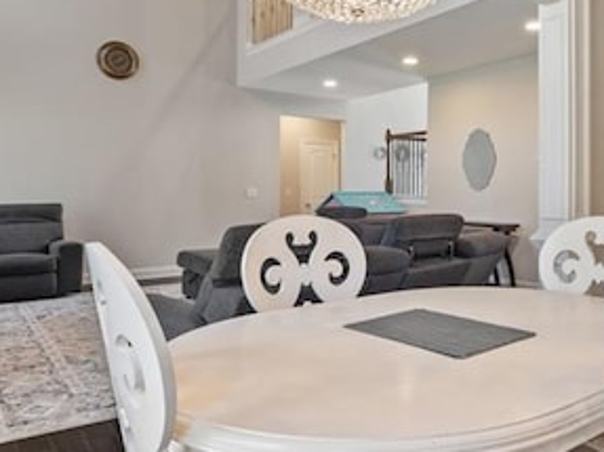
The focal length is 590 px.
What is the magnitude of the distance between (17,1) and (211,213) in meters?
3.05

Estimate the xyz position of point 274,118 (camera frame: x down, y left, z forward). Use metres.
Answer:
(-1.50, 0.31, 8.41)

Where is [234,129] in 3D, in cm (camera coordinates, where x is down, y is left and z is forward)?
(-128, 80, 810)

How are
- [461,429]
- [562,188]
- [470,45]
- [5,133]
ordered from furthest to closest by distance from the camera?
[5,133]
[470,45]
[562,188]
[461,429]

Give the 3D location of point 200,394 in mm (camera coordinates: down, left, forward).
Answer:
(326, 181, 1246)

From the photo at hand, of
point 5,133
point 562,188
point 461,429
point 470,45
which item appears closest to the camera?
point 461,429

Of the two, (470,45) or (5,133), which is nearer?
(470,45)

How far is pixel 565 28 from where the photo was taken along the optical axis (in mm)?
3080

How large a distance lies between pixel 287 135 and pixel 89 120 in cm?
400

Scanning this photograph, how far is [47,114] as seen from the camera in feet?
23.3

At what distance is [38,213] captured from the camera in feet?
21.7

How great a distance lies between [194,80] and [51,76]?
153 centimetres

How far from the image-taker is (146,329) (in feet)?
3.28

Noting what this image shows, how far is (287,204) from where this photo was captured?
10.6 meters

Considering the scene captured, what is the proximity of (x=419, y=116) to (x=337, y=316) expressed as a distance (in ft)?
26.0

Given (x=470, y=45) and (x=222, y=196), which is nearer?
(x=470, y=45)

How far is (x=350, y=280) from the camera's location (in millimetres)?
2291

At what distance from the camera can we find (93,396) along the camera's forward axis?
11.3 ft

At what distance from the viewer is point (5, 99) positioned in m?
6.94

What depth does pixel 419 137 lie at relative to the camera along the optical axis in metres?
9.05

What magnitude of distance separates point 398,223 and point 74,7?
5.00m

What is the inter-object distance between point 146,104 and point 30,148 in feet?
4.23

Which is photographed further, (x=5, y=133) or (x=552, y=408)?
(x=5, y=133)
